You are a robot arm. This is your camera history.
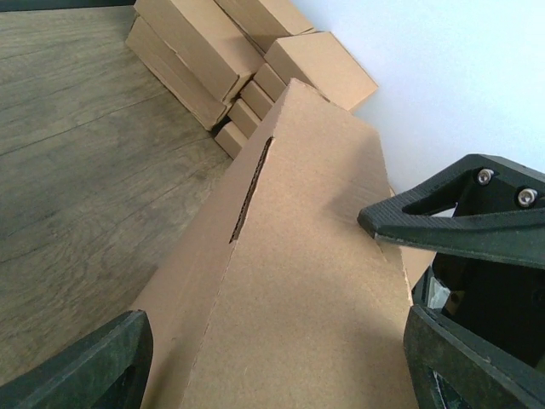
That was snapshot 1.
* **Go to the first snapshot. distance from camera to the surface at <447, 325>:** 7.8 cm
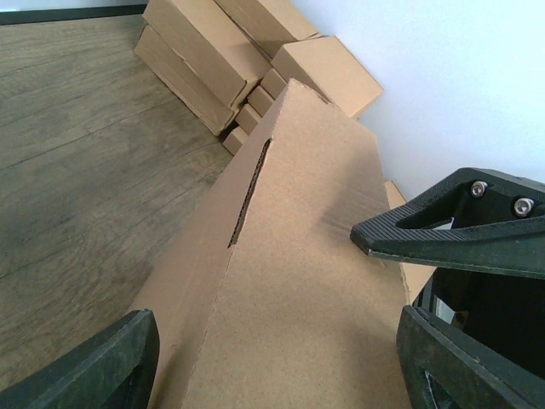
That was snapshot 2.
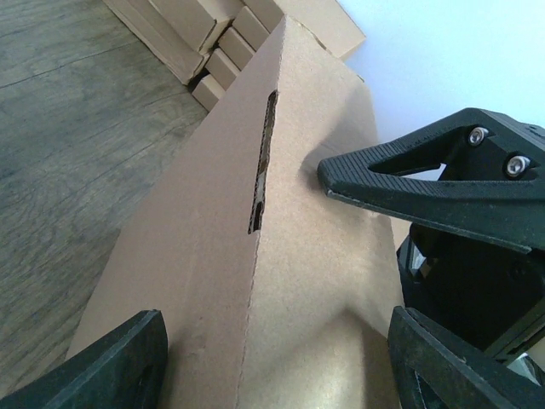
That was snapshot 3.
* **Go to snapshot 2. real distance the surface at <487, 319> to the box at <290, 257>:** 10.2 cm
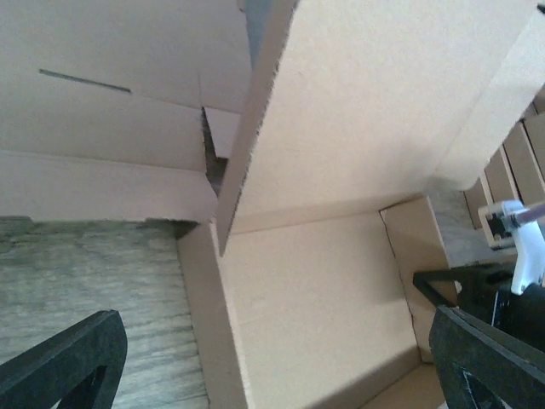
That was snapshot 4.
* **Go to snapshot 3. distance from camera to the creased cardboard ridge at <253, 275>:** 8.2 cm
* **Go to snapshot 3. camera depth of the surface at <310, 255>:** 9.5 cm
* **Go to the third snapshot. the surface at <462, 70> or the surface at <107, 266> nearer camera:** The surface at <107, 266>
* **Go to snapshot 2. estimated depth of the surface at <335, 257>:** 11.8 cm
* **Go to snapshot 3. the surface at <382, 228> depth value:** 12.0 cm
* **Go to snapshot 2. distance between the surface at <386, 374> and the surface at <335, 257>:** 3.9 cm
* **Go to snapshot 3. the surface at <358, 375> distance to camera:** 8.7 cm
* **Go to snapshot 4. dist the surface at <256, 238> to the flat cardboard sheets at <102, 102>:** 16.1 cm
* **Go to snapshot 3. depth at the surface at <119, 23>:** 44.8 cm
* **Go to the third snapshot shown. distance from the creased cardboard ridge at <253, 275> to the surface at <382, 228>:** 5.8 cm
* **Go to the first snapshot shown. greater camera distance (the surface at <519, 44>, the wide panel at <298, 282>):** The surface at <519, 44>
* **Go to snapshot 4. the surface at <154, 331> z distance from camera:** 22.6 cm
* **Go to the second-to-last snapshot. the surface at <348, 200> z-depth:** 10.6 cm
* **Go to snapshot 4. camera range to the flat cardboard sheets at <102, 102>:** 24.8 cm
